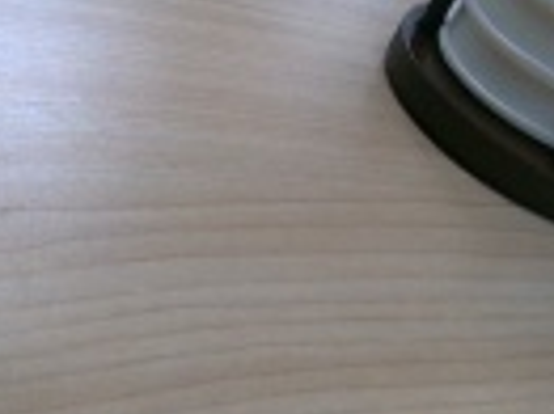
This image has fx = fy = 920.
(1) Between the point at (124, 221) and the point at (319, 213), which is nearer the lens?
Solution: The point at (124, 221).
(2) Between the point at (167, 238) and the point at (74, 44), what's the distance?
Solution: 2.8 inches.
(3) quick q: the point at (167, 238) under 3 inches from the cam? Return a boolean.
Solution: False
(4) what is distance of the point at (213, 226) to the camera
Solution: 7.9 inches.
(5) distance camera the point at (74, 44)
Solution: 9.2 inches.
